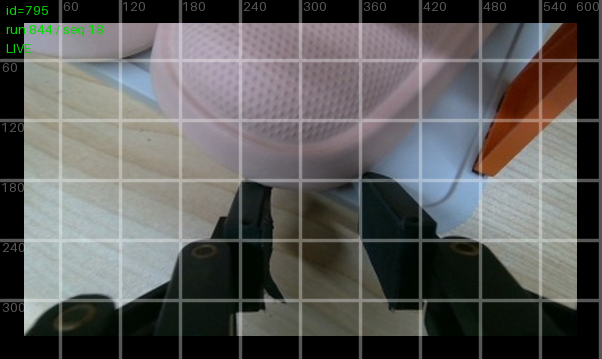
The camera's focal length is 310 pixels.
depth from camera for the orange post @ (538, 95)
Roughly 9.6 cm.
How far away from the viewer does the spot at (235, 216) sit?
The depth is 7.3 cm.
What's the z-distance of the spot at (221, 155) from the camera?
Estimated at 8.9 cm.
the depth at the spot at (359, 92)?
Close to 8.3 cm.
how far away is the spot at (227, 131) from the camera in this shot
The depth is 8.3 cm.
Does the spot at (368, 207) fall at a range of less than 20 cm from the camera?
Yes
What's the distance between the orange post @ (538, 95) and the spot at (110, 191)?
Best guess: 15.3 cm.
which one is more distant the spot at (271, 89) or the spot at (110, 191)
The spot at (110, 191), by depth.
